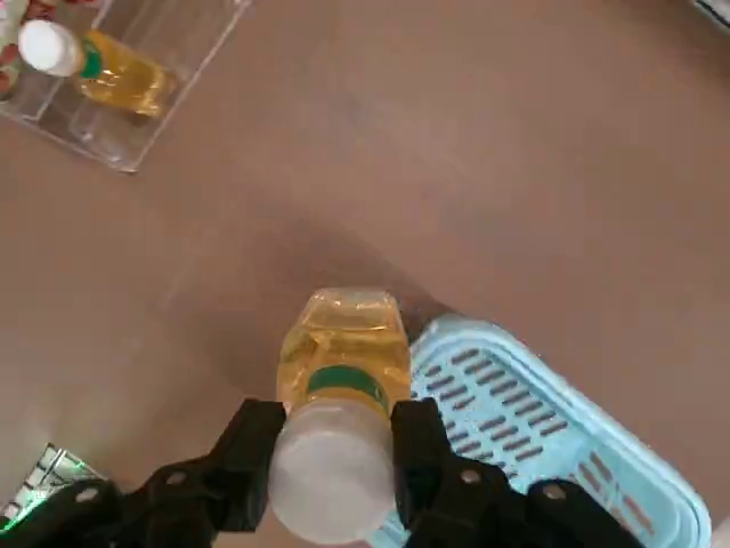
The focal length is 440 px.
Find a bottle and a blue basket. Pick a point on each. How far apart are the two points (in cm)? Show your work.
Bottle: pixel (112, 74), depth: about 42.7 cm
Blue basket: pixel (516, 417), depth: about 57.2 cm
Difference in the image plane: about 58.3 cm
Depth difference = 57.2 - 42.7 = 14.5 cm
Straight-line distance = sqrt(difference in the image plane^2 + depth difference^2) = sqrt(58.3^2 + 14.5^2) = 60.1 cm
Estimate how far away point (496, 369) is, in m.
0.56
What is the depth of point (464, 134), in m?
0.51
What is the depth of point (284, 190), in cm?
53.9
